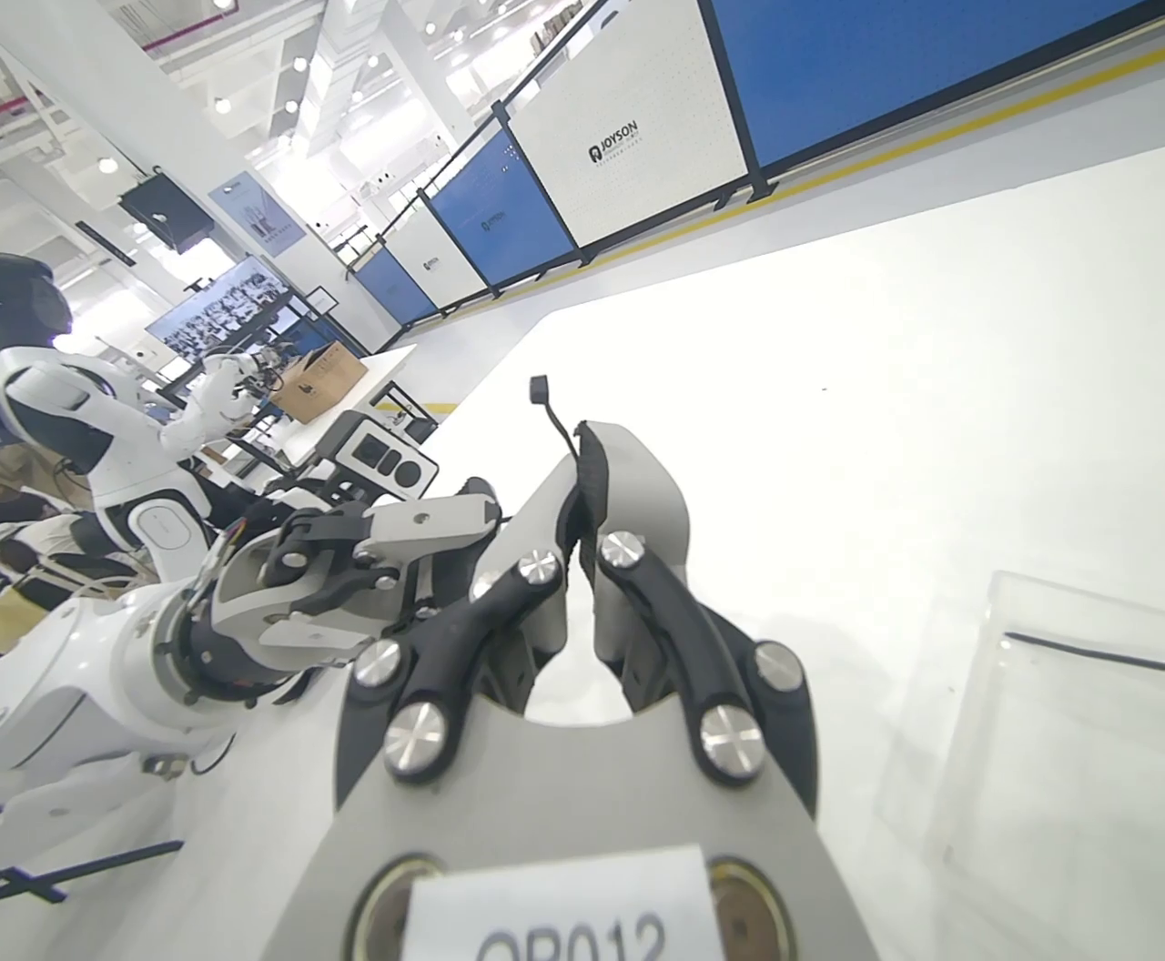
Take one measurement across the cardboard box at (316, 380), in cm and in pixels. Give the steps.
Actual size ≈ 35.0 cm
Endpoints: (286, 412), (347, 350)
Size in pixels = √((347 - 286)² + (412 - 350)²) = 87 px
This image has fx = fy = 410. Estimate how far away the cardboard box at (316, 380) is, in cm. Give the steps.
Depth = focal length · actual size / size in pixels = 410 · 35.0 / 87 = 164.9 cm
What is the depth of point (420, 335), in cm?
416.8
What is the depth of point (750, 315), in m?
0.39
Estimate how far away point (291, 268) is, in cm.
408.7
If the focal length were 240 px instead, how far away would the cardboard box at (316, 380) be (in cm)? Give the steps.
Depth = focal length · actual size / size in pixels = 240 · 35.0 / 87 = 96.6 cm
